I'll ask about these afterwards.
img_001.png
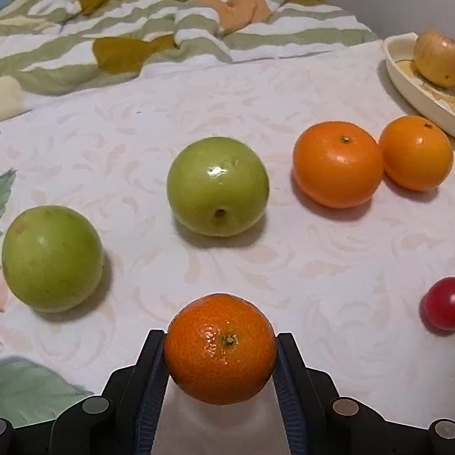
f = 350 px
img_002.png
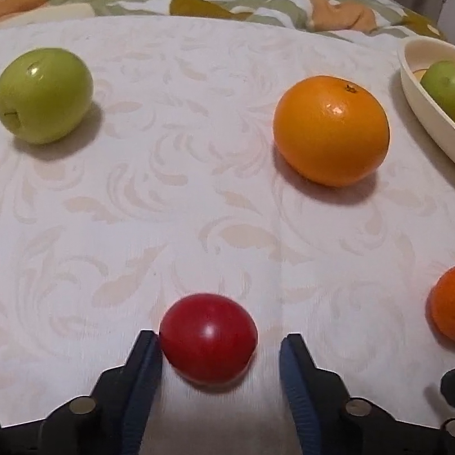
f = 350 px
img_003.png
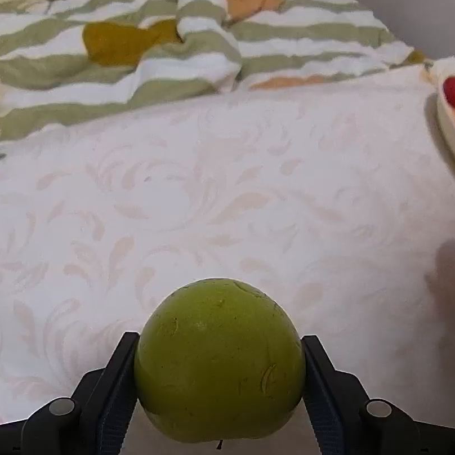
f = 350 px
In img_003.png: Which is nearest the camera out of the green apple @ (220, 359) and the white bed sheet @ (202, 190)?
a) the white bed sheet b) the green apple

b

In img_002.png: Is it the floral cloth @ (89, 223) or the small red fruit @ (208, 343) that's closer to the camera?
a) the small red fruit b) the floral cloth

a

